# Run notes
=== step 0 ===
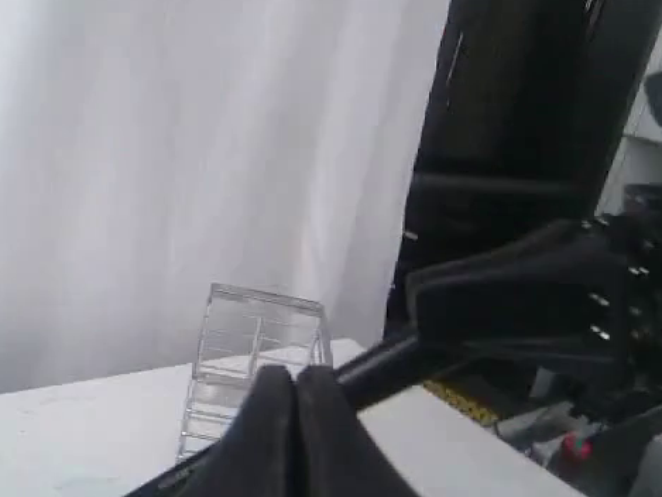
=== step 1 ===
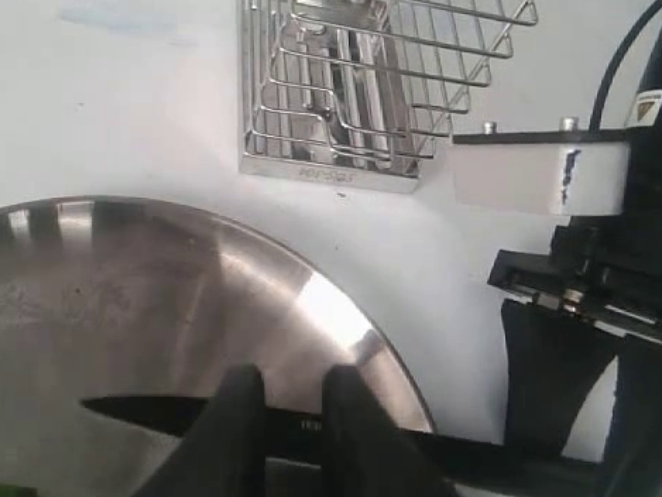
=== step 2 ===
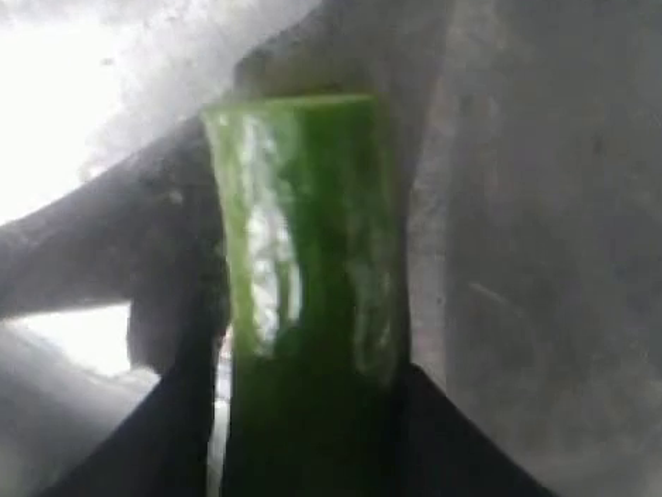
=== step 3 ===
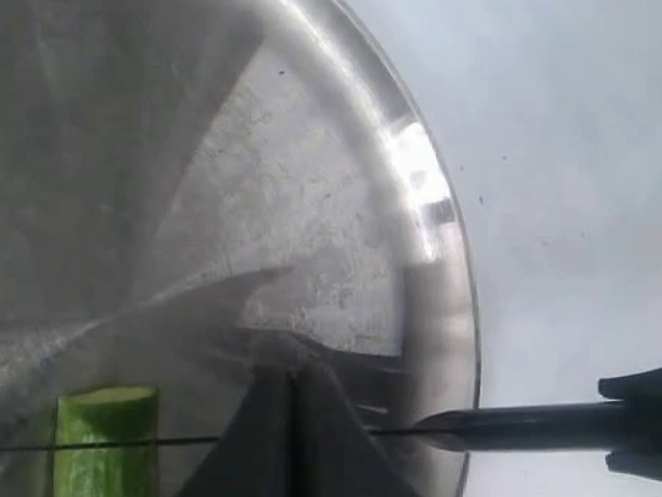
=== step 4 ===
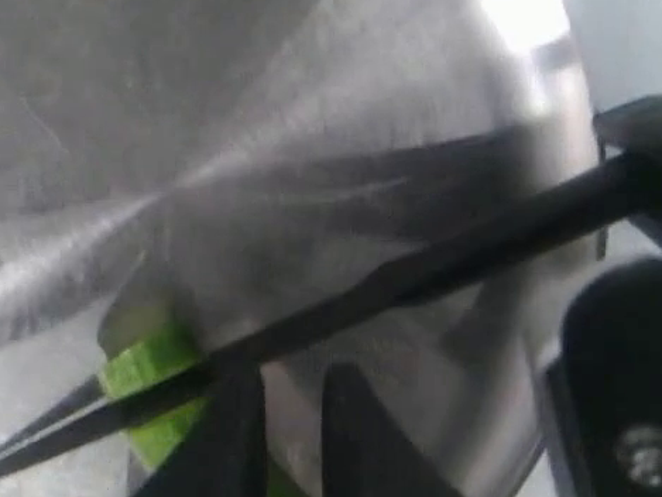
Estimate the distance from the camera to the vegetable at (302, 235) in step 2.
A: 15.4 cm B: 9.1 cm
B
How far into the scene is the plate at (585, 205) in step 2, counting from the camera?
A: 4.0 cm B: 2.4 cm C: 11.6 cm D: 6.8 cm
C
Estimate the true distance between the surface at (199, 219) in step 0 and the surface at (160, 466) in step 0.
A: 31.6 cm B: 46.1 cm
A
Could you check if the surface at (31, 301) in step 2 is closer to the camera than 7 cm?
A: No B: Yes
A
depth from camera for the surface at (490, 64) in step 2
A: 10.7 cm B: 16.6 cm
A
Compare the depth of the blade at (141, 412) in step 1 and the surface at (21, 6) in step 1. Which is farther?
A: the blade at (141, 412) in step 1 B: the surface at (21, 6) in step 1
B
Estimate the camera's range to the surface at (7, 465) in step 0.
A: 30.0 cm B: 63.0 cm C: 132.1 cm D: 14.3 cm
B
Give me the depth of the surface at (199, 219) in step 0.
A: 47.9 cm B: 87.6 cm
B
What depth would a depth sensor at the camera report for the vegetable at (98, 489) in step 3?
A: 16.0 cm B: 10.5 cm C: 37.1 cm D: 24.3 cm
A
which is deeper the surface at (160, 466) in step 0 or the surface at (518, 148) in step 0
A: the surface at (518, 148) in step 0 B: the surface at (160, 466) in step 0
A
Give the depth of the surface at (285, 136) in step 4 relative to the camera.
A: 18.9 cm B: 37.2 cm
A
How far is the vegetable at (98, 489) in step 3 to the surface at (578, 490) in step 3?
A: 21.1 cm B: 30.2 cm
A
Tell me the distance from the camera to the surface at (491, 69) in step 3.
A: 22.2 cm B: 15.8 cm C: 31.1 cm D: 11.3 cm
C
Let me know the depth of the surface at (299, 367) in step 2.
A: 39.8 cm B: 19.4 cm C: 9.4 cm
C
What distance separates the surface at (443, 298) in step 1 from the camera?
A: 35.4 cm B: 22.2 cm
A
